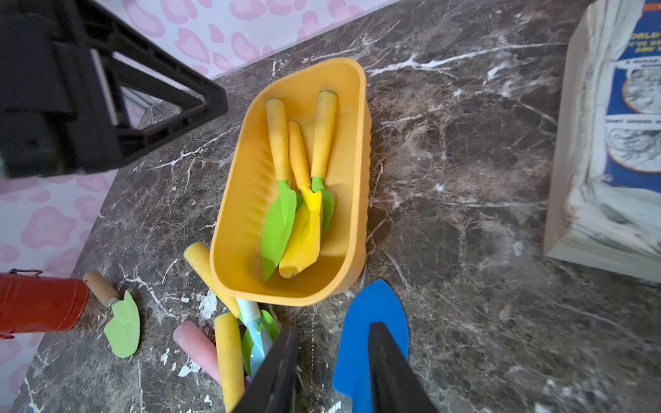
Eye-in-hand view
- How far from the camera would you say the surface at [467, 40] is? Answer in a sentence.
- In this image, the depth of the surface at [467, 40] is roughly 27.0 cm.
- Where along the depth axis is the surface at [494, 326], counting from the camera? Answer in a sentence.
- Seen from the camera, the surface at [494, 326] lies at a depth of 17.7 cm.
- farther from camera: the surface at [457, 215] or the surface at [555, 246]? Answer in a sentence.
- Of the surface at [457, 215] and the surface at [555, 246], the one sitting further away is the surface at [457, 215].
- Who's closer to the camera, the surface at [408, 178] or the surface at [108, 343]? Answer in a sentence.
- Looking at the surface at [408, 178] and the surface at [108, 343], the camera sits closer to the surface at [408, 178].
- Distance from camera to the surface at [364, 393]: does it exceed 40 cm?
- Nope.
